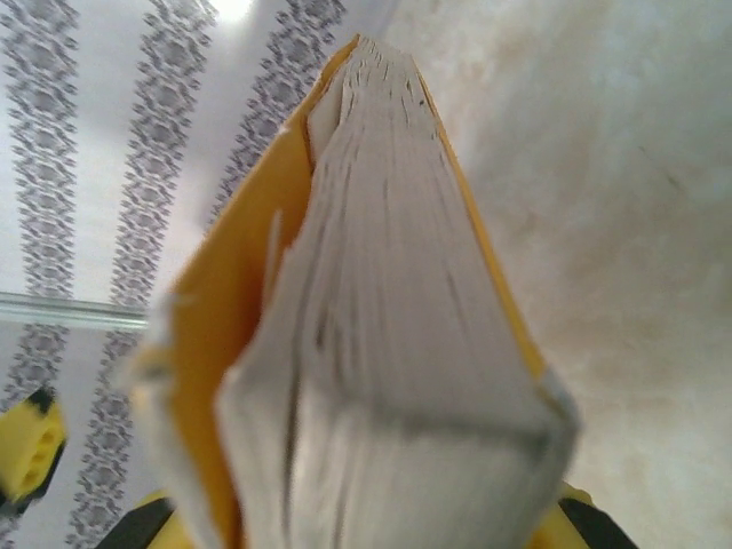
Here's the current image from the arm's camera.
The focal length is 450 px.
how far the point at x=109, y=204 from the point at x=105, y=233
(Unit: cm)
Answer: ~7.3 cm
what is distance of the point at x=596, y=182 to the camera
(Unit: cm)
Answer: About 23.4 cm.
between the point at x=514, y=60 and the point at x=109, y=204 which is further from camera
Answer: The point at x=109, y=204 is farther.
